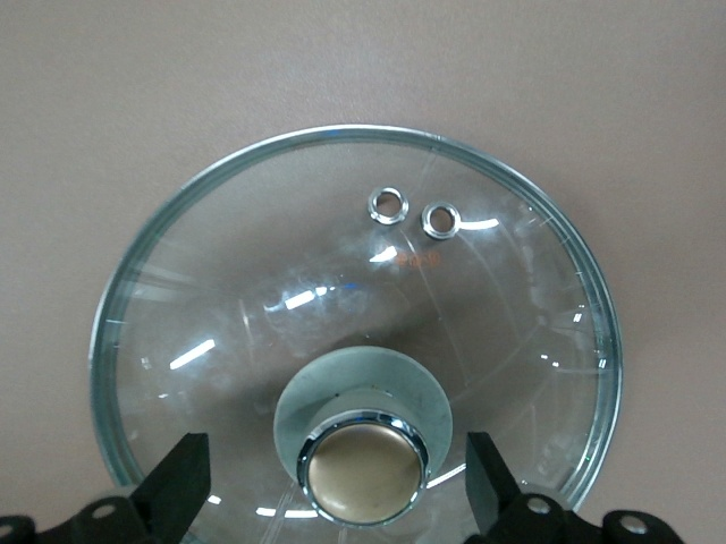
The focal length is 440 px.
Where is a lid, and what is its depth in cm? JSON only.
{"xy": [323, 240], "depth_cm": 19.2}
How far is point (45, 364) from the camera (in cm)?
19.9
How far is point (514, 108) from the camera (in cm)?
18.5
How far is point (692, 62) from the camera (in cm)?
18.4
